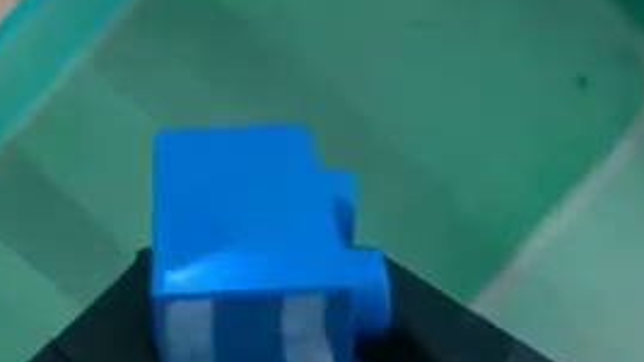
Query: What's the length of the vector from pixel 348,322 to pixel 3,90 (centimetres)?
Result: Looks like 11.8 cm.
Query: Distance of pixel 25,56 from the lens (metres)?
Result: About 0.164 m.
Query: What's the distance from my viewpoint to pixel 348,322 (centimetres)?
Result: Roughly 7.8 cm.
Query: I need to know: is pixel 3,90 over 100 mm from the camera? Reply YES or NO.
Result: YES.
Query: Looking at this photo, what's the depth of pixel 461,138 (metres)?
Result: Roughly 0.193 m from the viewpoint.
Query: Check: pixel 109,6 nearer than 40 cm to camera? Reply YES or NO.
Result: YES.
